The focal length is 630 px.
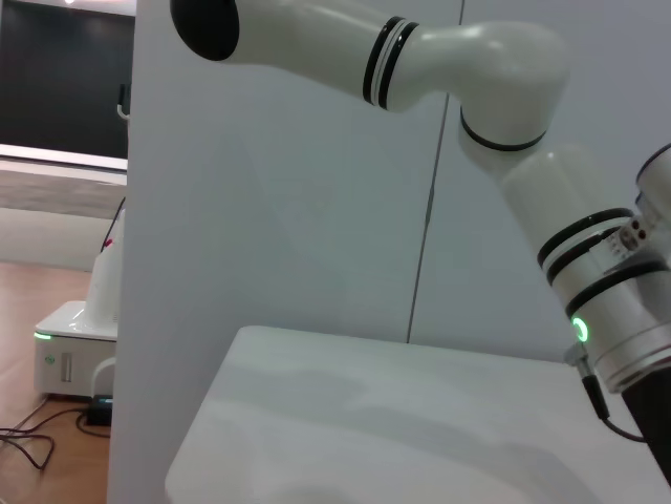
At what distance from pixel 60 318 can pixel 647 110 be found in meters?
2.017

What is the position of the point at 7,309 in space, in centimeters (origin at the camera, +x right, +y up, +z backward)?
(-155.3, -25.5, -297.3)

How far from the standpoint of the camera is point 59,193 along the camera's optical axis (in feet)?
19.074

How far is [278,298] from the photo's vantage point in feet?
2.773

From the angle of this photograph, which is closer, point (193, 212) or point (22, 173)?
point (193, 212)

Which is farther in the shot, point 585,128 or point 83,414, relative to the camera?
point 83,414

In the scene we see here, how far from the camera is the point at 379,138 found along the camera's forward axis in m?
0.799

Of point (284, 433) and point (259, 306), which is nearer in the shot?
point (284, 433)

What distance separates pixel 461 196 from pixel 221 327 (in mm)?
362

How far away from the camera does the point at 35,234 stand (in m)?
4.309

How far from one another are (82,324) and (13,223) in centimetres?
280.7

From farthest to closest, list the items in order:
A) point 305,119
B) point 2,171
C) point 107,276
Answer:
1. point 2,171
2. point 107,276
3. point 305,119

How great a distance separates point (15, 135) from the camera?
624.6 centimetres

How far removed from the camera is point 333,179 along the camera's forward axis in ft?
2.657

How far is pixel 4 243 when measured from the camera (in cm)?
405.0

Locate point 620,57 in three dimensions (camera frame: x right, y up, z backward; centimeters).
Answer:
(33.8, 24.0, -78.3)

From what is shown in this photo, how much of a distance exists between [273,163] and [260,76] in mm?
107

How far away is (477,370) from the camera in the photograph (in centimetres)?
77.5

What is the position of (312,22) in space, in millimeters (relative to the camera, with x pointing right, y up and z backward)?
(-21, 163, -451)

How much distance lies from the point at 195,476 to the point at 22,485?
60.41 inches

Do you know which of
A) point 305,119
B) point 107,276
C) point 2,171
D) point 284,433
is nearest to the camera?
point 284,433

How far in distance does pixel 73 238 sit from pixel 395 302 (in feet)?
13.031

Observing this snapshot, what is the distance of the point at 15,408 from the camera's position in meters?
2.095
